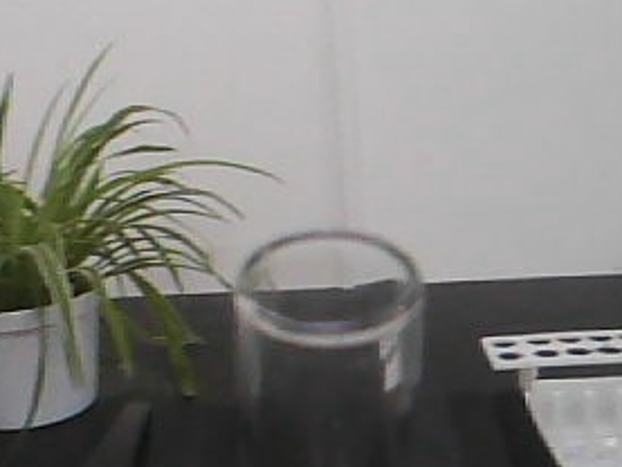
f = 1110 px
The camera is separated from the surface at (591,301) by 1.41 m.
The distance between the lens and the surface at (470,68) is 1.46 m.
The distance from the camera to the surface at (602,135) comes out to 1.49 m.
